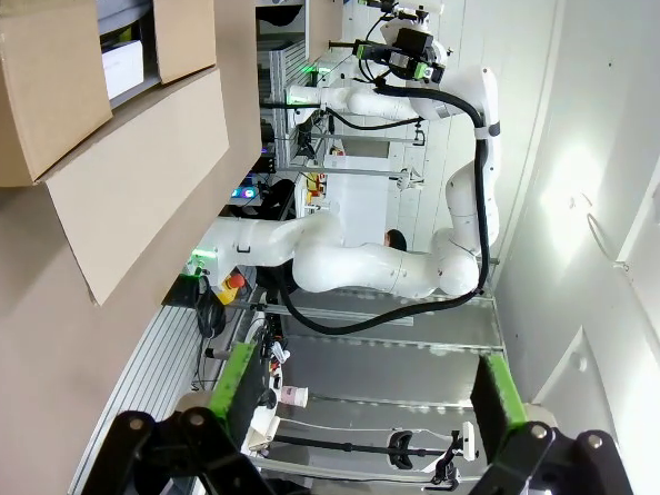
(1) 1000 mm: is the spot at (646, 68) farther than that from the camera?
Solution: Yep
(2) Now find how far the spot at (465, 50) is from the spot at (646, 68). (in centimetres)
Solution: 140.3 cm
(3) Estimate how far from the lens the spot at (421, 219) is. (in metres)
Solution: 3.446 m
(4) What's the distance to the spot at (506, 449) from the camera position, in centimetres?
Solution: 8.4 cm
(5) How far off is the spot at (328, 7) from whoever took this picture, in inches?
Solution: 67.8 in
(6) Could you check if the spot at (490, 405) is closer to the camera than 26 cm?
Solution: Yep
